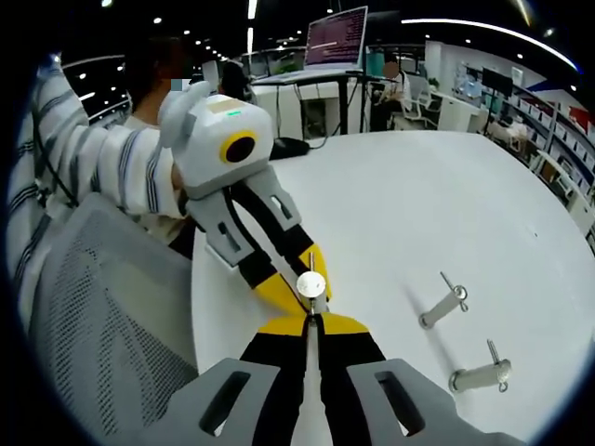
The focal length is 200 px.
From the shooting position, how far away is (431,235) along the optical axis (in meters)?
0.225

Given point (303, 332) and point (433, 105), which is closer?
point (303, 332)

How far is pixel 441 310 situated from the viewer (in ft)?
0.410

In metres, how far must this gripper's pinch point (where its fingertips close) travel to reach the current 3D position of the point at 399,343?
0.092

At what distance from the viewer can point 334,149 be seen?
0.414m

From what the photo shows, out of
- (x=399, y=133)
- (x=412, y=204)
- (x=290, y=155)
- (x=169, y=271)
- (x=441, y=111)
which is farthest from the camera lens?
(x=441, y=111)

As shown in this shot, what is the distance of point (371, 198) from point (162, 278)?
11.87 inches

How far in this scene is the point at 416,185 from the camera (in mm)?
305

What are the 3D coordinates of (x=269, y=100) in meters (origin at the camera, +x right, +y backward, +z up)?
(-0.361, -1.572, 1.201)

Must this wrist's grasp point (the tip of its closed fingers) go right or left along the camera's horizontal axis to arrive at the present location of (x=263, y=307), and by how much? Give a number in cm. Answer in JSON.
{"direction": "left", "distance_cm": 4.7}

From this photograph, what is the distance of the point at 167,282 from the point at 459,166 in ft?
1.959

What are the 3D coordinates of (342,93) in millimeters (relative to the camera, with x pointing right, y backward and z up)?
(140, -646, 533)

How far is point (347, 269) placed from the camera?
0.203 meters

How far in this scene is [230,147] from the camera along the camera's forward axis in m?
0.109

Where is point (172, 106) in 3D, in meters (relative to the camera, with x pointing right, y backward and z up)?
(-0.085, -0.085, 0.076)

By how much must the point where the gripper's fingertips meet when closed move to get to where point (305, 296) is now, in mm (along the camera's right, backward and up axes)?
(-5, 4, 17)

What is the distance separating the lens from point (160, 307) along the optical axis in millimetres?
156

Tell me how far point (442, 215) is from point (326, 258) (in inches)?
7.63

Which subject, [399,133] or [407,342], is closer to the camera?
[407,342]

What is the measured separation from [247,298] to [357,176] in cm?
26.2

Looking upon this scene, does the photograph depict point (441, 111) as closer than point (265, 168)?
No

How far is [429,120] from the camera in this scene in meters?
2.714

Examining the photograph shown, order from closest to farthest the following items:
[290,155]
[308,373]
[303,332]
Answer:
[303,332] < [308,373] < [290,155]

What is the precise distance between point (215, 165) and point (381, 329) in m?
0.189

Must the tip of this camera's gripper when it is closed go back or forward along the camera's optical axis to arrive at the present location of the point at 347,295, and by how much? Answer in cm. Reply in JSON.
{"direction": "forward", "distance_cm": 5.8}

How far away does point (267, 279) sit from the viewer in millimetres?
137

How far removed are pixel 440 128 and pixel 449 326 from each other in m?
3.593
